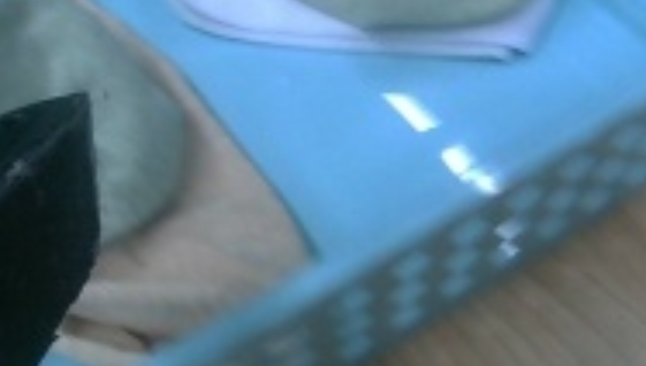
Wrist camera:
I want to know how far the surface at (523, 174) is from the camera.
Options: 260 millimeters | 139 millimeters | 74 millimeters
139 millimeters
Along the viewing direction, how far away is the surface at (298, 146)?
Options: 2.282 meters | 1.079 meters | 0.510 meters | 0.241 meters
0.241 meters
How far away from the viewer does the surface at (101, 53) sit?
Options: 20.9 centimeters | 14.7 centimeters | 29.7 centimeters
20.9 centimeters
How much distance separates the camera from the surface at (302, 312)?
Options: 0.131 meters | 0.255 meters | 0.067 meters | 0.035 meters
0.131 meters
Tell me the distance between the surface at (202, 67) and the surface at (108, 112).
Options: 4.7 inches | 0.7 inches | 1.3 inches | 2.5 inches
2.5 inches
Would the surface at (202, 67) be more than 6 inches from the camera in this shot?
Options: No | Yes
Yes
